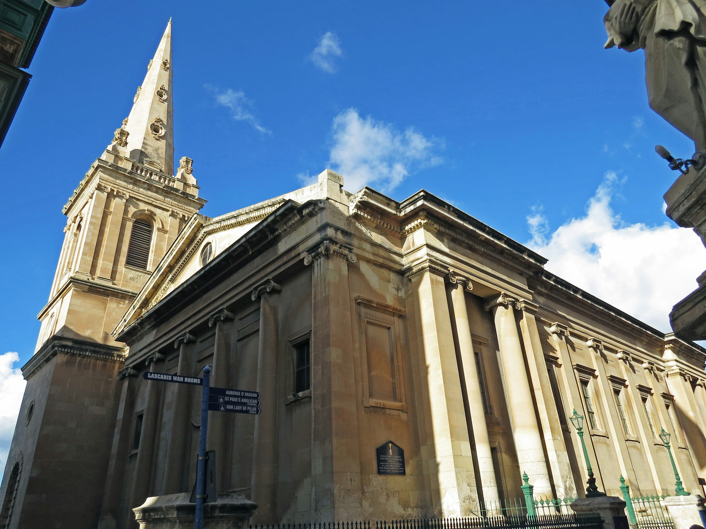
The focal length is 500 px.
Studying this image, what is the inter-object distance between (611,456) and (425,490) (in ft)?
45.2

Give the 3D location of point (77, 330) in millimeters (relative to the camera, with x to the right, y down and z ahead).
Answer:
(-15837, 3789, 28641)

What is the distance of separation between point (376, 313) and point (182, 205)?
2455 cm

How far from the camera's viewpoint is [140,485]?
21.7m

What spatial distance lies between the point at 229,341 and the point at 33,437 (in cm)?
1444

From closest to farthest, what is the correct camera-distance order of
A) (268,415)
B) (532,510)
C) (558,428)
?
1. (532,510)
2. (268,415)
3. (558,428)

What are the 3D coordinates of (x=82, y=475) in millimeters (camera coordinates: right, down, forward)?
(-14100, 11022, 25984)

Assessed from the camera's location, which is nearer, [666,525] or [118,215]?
[666,525]

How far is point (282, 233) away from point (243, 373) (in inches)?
217

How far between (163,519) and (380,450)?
7.86 meters

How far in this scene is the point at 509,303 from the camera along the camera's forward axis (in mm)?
20641

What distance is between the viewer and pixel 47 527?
2427 cm

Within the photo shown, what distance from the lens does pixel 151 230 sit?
34906 mm

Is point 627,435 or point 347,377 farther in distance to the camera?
point 627,435

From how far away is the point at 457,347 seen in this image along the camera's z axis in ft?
58.3

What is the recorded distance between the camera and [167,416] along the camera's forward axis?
22812mm

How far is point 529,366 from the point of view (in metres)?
20.5

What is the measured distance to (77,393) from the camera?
27297mm

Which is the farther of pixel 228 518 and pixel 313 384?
pixel 313 384

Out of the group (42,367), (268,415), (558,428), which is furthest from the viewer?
(42,367)

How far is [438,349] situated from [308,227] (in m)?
6.03

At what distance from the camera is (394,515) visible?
45.3ft

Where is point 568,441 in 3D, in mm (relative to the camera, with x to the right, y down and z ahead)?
(9445, 7755, 21812)
